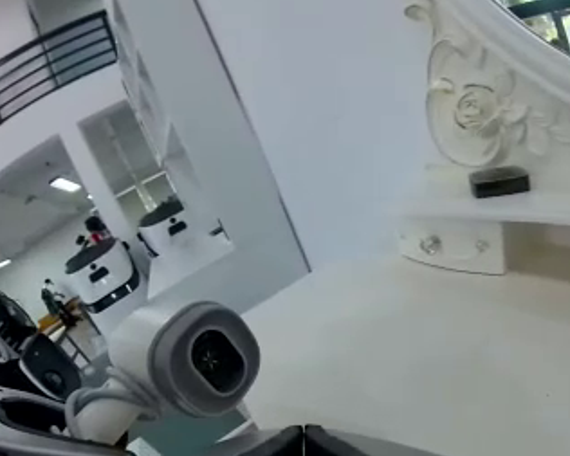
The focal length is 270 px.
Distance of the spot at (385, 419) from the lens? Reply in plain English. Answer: The spot at (385, 419) appears at a camera distance of 17.1 cm.
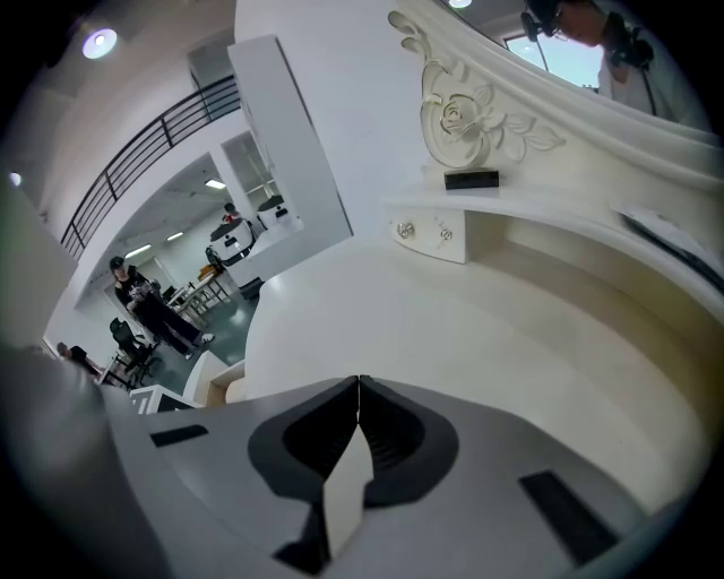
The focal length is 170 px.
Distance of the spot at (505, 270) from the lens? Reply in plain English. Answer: The spot at (505, 270) appears at a camera distance of 16.7 cm.
